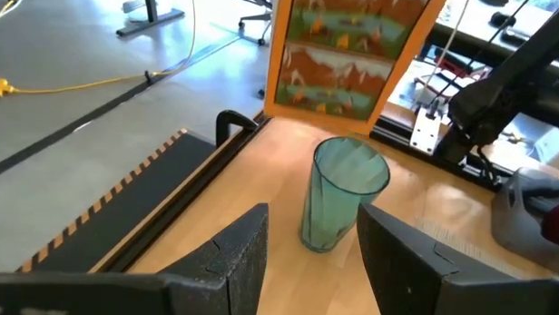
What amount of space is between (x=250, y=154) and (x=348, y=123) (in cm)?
18.8

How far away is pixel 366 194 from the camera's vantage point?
307 mm

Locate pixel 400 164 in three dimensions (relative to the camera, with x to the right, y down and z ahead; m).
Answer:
(0.245, 0.015, 0.588)

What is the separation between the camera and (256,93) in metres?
2.213

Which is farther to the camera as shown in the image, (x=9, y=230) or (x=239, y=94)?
(x=239, y=94)

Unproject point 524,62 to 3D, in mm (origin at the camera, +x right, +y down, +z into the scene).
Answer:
(389, -152, 458)

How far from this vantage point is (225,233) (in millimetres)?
78

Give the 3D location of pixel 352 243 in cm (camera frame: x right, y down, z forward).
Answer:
(11.2, 13.2, 44.3)

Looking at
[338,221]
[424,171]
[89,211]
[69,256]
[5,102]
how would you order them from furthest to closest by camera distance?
[5,102]
[89,211]
[69,256]
[424,171]
[338,221]

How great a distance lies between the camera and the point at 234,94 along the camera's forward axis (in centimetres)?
215.9

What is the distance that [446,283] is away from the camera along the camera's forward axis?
0.180 feet

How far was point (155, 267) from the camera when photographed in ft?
1.224

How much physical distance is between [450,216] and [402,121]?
246mm

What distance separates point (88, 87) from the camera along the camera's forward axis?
1955mm

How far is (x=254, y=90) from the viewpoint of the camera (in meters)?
2.241

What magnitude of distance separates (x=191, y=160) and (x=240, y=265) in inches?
63.28

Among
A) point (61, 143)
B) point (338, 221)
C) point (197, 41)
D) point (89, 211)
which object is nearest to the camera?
point (338, 221)

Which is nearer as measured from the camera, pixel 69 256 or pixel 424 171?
pixel 424 171

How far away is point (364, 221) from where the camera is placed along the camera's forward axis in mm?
97

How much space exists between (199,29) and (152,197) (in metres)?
2.019

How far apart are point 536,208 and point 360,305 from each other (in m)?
0.425

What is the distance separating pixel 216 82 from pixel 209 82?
5.4 centimetres

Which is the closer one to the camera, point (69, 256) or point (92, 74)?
point (69, 256)
